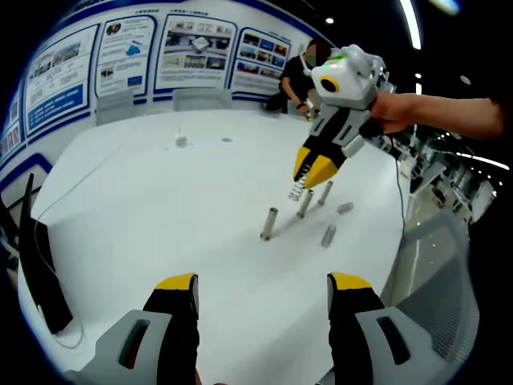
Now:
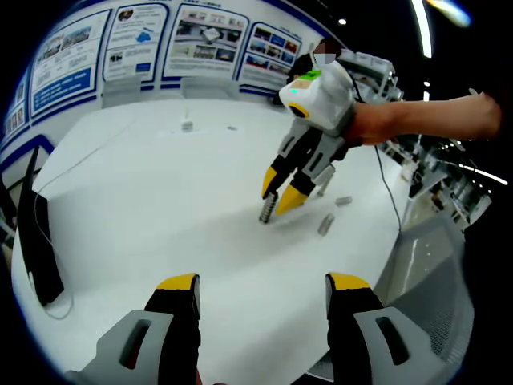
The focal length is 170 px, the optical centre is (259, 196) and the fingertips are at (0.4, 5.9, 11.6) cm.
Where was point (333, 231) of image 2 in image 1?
[336, 240]
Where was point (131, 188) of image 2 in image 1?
[130, 212]
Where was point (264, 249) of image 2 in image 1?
[269, 266]
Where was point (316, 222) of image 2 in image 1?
[318, 233]
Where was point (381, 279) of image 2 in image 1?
[386, 285]
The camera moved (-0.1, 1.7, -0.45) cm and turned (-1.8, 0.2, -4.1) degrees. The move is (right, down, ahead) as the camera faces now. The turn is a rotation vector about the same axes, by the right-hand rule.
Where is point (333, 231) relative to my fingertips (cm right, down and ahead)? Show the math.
Same point in image 1: (336, 240)
Lens distortion: small
With the camera's turn undone = (336, 240) rotated by (1.8, -0.2, 4.1) degrees = (332, 240)
Parallax in y = 240 − 231 = 9 px, too small to triangulate
Estimated depth ≈ 29.1 cm
Right of the camera ≈ 13.6 cm
Down from the camera ≈ 6.4 cm
From the fingertips = (right, down, depth) − fingertips = (13.6, 6.4, 29.1) − (0.4, 5.9, 11.6) = (13.2, 0.5, 17.5) cm
Between the fingers? no
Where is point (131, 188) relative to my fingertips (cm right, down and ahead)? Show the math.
Same point in image 1: (130, 212)
Lens distortion: too large to triangulate
Estimated depth ≈ 23.8 cm
Right of the camera ≈ -22.5 cm
Down from the camera ≈ -1.4 cm
From the fingertips = (right, down, depth) − fingertips = (-22.5, -1.4, 23.8) − (0.4, 5.9, 11.6) = (-22.9, -7.3, 12.2) cm
Between the fingers? no
